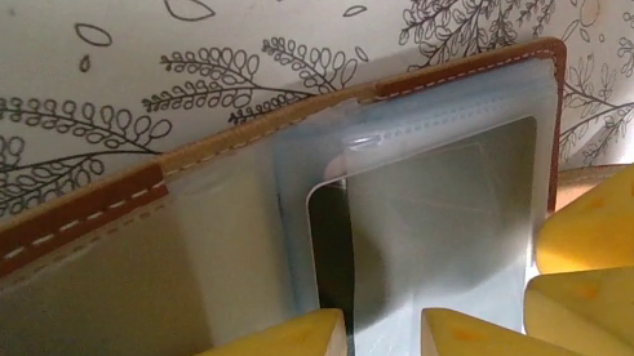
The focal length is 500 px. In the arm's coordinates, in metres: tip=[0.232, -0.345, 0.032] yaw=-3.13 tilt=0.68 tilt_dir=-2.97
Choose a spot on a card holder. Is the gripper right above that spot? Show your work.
Card holder: pixel (182, 254)
Spot straight below the gripper: (374, 324)
Error right in the picture ≈ -0.031 m
Error up in the picture ≈ 0.023 m
Picture right, in the arm's axes = (cos(yaw), sin(yaw)) = (cos(-3.13), sin(-3.13)) = (-1.000, -0.012)
Picture up, in the arm's axes = (-sin(yaw), cos(yaw)) = (0.012, -1.000)
Move = error right · picture right + error up · picture up = -0.031 · (-1.000, -0.012) + 0.023 · (0.012, -1.000) = (0.031, -0.023) m
Target = tip + move = (0.232, -0.345) + (0.031, -0.023) = (0.263, -0.368) m
Distance to move = √(0.031² + (-0.023)²) = 0.039 m
Lined up (within 0.02 m)? 0.039 ≥ 0.02, so no
